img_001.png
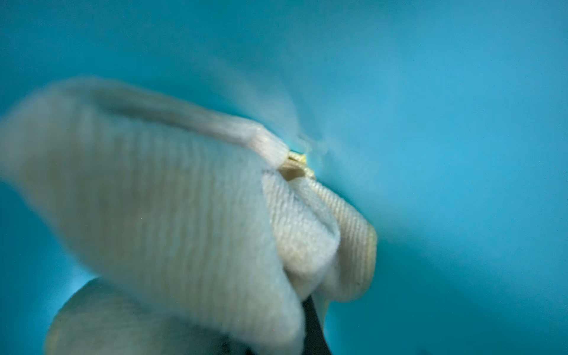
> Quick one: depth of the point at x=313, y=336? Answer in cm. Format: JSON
{"result_cm": 6.6}
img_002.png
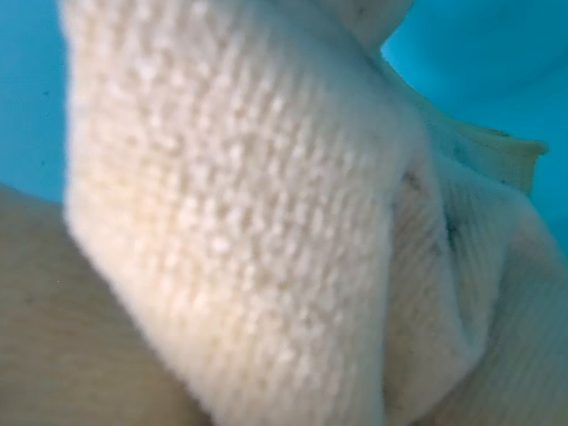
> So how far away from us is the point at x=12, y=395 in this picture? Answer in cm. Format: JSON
{"result_cm": 6.3}
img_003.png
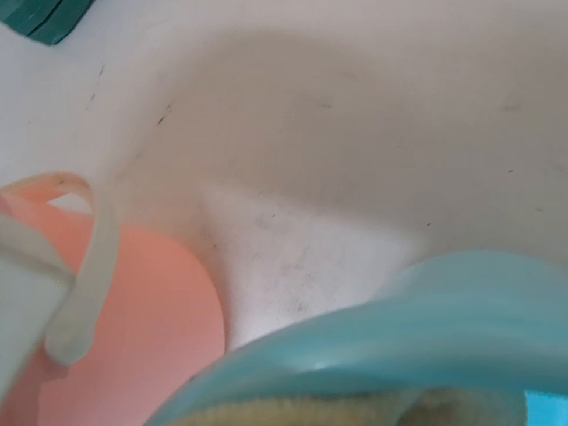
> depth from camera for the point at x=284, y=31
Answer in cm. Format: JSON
{"result_cm": 34.9}
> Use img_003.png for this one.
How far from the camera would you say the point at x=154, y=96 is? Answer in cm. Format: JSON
{"result_cm": 39.5}
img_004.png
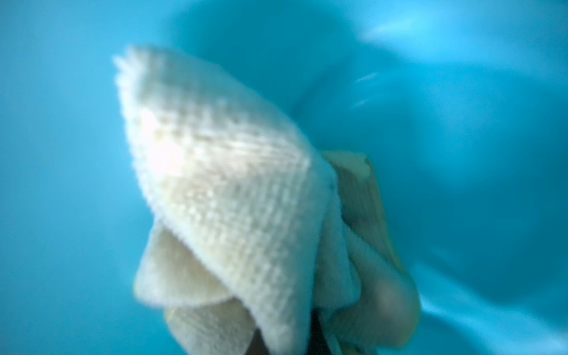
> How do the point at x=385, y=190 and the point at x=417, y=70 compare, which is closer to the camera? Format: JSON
{"result": "point at x=417, y=70"}
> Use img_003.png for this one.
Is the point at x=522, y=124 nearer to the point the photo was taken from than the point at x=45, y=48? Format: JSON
{"result": true}
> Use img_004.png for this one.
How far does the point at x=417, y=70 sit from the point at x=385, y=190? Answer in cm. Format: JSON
{"result_cm": 4.6}
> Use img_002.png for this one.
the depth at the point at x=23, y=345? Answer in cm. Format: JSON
{"result_cm": 6.5}
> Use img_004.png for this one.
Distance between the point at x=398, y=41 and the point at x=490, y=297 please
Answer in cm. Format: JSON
{"result_cm": 10.7}
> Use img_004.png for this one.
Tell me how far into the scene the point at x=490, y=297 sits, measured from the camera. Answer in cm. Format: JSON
{"result_cm": 8.7}
